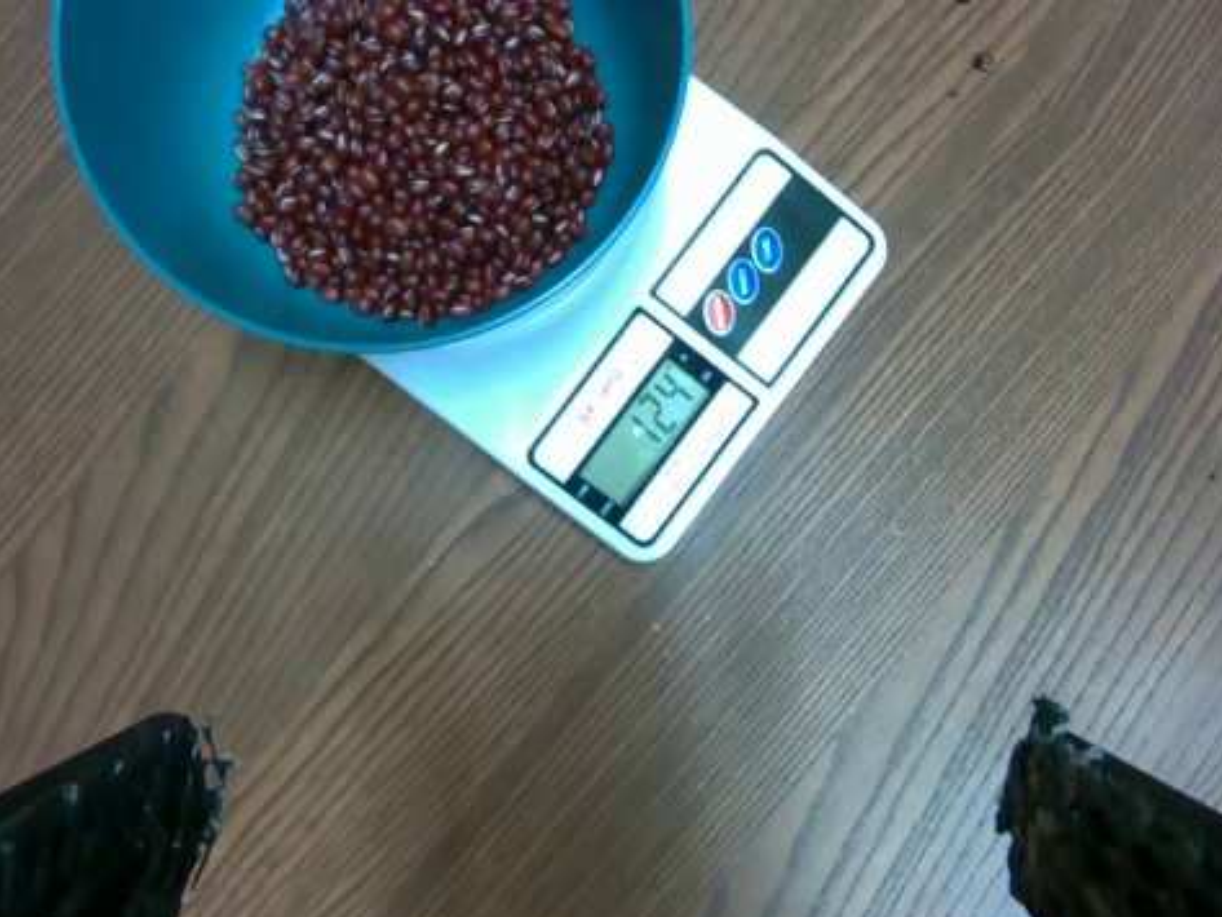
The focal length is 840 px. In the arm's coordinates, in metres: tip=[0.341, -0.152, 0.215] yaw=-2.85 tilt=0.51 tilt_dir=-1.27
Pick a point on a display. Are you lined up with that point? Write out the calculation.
Display: pixel (652, 424)
Going straight down, the gripper lands at: (617, 588)
Error right in the image ≈ 0.012 m
Error up in the image ≈ 0.059 m
Image right, in the arm's axes = (cos(yaw), sin(yaw)) = (cos(-2.85), sin(-2.85)) = (-0.958, -0.287)
Image up, in the arm's axes = (-sin(yaw), cos(yaw)) = (0.287, -0.958)
Move = error right × image right + error up × image up = 0.012 × (-0.958, -0.287) + 0.059 × (0.287, -0.958) = (0.005, -0.060) m
Target = tip + move = (0.341, -0.152) + (0.005, -0.060) = (0.346, -0.212) m
Length of the move = √(0.005² + (-0.060)²) = 0.060 m
Lined up (within 0.02 m)? 0.060 ≥ 0.02, so no
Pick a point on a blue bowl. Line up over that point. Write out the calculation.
Blue bowl: pixel (153, 55)
Going straight down, the gripper lands at: (617, 588)
Error right in the image ≈ -0.140 m
Error up in the image ≈ 0.162 m
Image right, in the arm's axes = (cos(yaw), sin(yaw)) = (cos(-2.85), sin(-2.85)) = (-0.958, -0.287)
Image up, in the arm's axes = (-sin(yaw), cos(yaw)) = (0.287, -0.958)
Move = error right × image right + error up × image up = -0.140 × (-0.958, -0.287) + 0.162 × (0.287, -0.958) = (0.181, -0.115) m
Target = tip + move = (0.341, -0.152) + (0.181, -0.115) = (0.522, -0.267) m
Length of the move = √(0.181² + (-0.115)²) = 0.214 m
Lined up already (within 0.02 m)? 0.214 ≥ 0.02, so no
